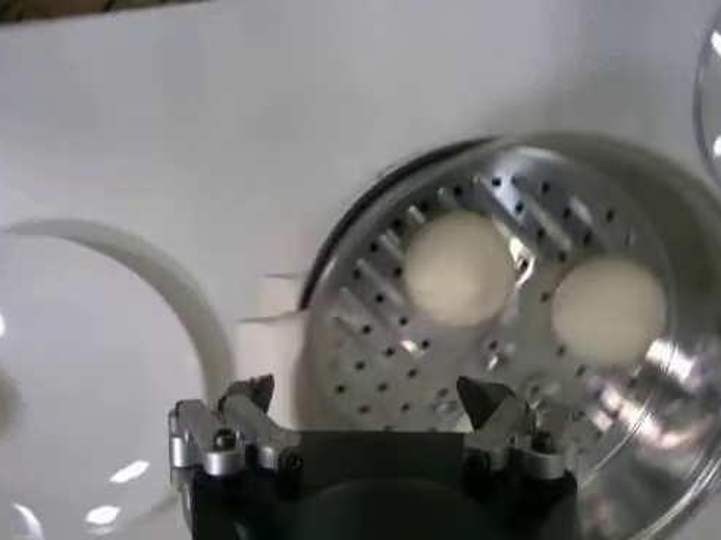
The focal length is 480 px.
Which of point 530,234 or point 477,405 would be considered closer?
point 477,405

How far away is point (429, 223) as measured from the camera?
0.33 meters

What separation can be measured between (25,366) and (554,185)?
0.51m

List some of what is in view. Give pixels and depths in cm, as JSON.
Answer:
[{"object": "basket", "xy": [707, 294], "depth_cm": 33.8}]

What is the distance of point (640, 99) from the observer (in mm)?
491

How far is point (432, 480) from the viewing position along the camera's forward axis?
0.14 meters

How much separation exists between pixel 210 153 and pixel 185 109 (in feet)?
0.15

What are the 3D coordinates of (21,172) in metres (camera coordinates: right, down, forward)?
(-0.312, -0.090, 0.429)

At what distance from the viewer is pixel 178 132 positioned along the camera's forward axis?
0.44 meters

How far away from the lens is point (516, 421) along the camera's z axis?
16.9 centimetres

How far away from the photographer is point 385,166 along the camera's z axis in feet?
1.55

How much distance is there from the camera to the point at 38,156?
0.43 metres

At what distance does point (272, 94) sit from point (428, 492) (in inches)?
15.64

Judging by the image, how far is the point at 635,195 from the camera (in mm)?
338

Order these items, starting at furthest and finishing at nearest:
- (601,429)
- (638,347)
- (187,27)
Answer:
(187,27), (601,429), (638,347)

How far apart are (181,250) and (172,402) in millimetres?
156

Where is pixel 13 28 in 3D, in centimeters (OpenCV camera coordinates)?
(-30.1, -20.9, 40.4)

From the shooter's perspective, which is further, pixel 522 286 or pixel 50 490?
pixel 50 490
